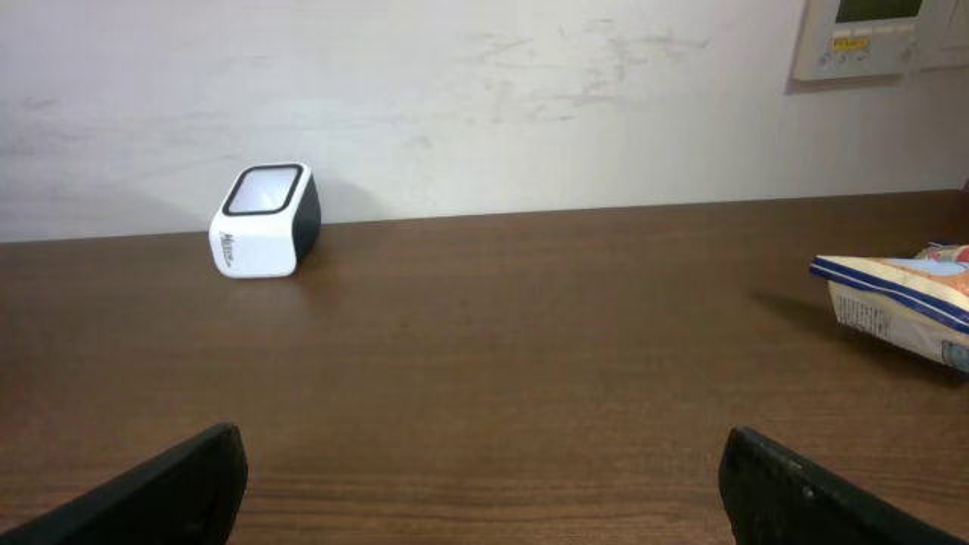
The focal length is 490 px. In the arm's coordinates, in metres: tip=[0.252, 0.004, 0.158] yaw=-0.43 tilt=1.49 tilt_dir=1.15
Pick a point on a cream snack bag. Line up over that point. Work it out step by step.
Cream snack bag: pixel (900, 297)
Spot straight below the gripper: below the picture
Offset right in the picture ≈ 0.268 m
Offset up in the picture ≈ 0.210 m
Picture right, in the arm's axes = (cos(yaw), sin(yaw)) = (cos(-0.43), sin(-0.43)) = (0.909, -0.417)
Picture up, in the arm's axes = (-sin(yaw), cos(yaw)) = (0.417, 0.909)
Move = offset right × picture right + offset up × picture up = 0.268 × (0.909, -0.417) + 0.210 × (0.417, 0.909) = (0.331, 0.079) m
Goal = tip + move = (0.252, 0.004) + (0.331, 0.079) = (0.583, 0.083) m
Length of the move = √(0.331² + 0.079²) = 0.340 m
Lined up before the move (within 0.02 m)? 0.340 ≥ 0.02, so no
